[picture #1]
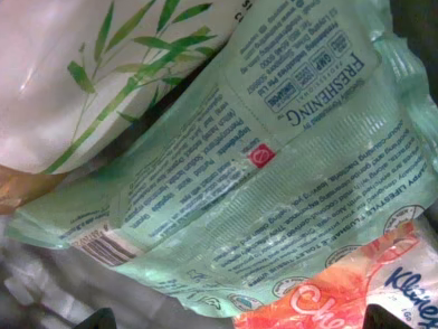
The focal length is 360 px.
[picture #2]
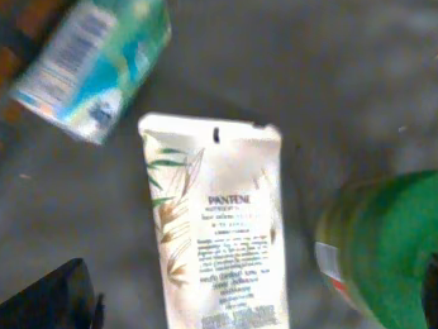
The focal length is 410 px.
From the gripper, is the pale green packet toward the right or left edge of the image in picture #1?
right

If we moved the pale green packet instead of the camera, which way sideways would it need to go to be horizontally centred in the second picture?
right

